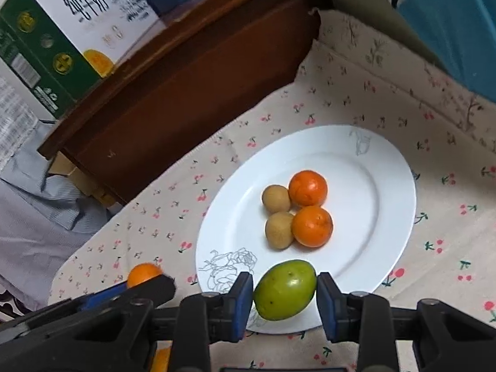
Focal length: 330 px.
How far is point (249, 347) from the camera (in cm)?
22.9
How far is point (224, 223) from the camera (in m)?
0.32
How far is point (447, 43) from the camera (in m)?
0.16
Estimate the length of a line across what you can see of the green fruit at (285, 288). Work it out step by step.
Physical size ≈ 2.5 cm
Endpoints: (277, 264), (294, 315)
Size in the image = sqrt((294 - 277)^2 + (315 - 264)^2) = 54 px
